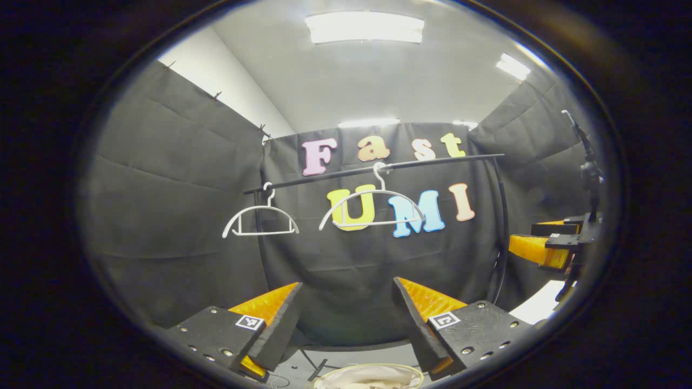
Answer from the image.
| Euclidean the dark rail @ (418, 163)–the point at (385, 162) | 72.4 cm |
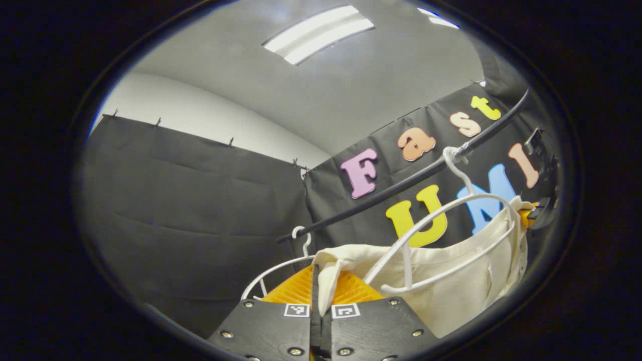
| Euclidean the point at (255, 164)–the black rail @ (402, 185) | 111.2 cm |
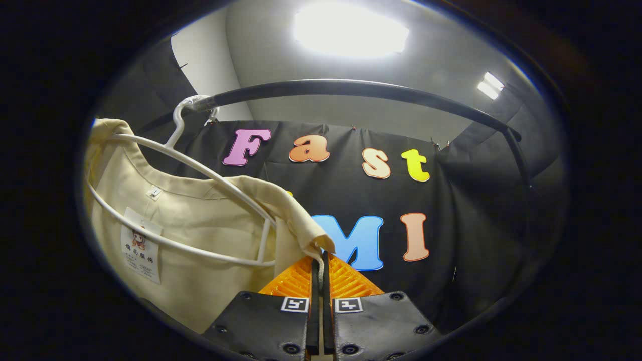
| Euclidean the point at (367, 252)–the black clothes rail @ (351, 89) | 68.1 cm |
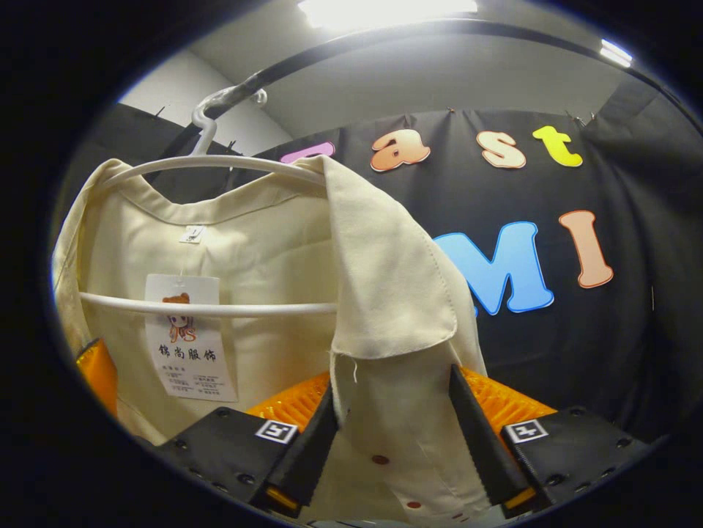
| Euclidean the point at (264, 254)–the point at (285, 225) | 2.3 cm |
